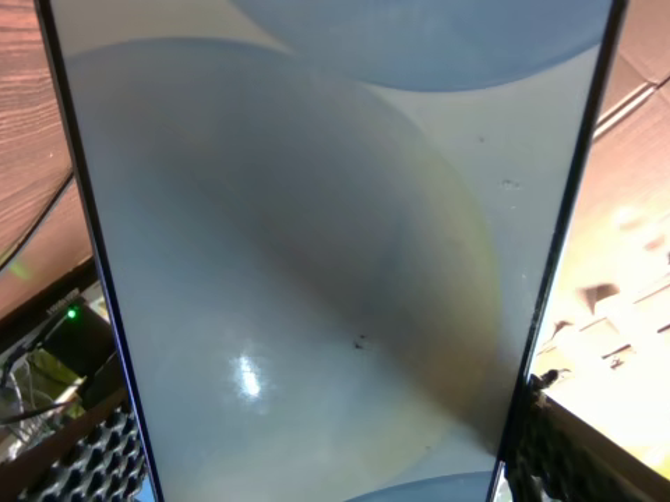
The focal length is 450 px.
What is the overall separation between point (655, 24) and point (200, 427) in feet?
2.829

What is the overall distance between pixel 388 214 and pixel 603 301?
1002 mm

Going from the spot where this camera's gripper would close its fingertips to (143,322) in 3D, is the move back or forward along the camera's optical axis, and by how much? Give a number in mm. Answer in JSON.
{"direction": "back", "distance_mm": 19}

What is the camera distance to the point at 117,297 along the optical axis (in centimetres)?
7.4

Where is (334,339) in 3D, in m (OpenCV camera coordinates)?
(0.000, 0.016, 0.080)

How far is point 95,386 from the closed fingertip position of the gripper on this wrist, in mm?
420

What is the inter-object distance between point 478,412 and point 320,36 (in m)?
0.072

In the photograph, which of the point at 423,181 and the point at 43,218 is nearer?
the point at 423,181

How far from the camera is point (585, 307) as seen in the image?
94.0 cm

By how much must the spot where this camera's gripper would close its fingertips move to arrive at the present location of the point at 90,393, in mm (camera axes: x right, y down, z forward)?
(-234, 107, 335)

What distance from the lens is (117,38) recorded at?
5.9cm

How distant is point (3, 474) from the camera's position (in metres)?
0.056

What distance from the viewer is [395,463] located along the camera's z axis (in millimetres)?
93

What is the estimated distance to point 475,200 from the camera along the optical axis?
0.071 meters

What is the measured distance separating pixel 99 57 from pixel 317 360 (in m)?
0.059

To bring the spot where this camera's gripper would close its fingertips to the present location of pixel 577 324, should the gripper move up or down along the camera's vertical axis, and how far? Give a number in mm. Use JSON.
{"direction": "down", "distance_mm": 118}

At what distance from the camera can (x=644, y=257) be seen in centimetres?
86.2

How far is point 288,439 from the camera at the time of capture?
8.9cm

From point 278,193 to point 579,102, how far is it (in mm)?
45

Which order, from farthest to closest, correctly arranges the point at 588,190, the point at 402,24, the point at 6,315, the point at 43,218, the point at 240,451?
the point at 588,190, the point at 6,315, the point at 43,218, the point at 240,451, the point at 402,24

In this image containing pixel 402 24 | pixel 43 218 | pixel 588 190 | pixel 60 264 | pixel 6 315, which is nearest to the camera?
pixel 402 24

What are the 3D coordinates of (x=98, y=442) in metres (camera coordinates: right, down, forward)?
(-0.040, 0.033, 0.075)

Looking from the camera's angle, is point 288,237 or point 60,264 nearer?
point 288,237

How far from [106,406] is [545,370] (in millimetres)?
1110

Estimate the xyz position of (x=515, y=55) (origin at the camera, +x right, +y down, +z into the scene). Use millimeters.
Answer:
(25, -27, 63)

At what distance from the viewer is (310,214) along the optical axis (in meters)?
0.071

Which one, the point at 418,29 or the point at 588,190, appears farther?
the point at 588,190
